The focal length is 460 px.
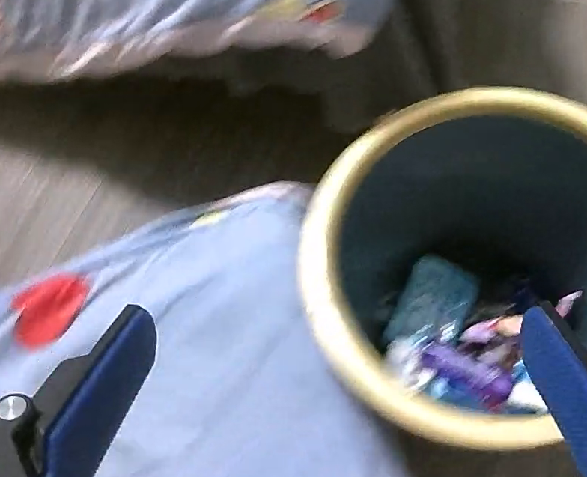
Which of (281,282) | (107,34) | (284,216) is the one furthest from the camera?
(107,34)

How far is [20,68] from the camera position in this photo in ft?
2.405

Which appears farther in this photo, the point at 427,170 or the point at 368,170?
the point at 427,170

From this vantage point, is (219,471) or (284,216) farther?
(284,216)

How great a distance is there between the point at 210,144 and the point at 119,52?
10.37 inches

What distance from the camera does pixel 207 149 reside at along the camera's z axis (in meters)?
0.761

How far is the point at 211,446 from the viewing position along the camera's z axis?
274mm

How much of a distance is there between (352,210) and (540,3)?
0.791 metres

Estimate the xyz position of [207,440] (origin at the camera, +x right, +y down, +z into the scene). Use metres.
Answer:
(-0.058, 0.132, 0.277)

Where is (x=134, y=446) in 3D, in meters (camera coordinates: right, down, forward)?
(-0.113, 0.147, 0.286)

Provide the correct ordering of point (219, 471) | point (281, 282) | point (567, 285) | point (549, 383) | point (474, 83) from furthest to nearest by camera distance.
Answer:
point (474, 83) > point (567, 285) > point (281, 282) > point (219, 471) > point (549, 383)

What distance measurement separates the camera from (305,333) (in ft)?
0.965

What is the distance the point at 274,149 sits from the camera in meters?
0.720

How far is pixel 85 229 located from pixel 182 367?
532mm

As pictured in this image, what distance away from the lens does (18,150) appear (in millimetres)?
940

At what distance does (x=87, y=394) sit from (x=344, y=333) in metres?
0.197

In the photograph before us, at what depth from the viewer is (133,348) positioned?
0.099m

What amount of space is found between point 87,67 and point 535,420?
67.1 cm

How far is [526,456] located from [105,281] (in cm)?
44.5

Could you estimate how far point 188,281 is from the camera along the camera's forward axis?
337 mm

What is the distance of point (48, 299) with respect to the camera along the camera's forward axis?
0.358 meters

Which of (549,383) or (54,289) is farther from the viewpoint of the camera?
(54,289)

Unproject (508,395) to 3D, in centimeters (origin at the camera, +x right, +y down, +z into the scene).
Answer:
(18.2, 14.1, 35.2)
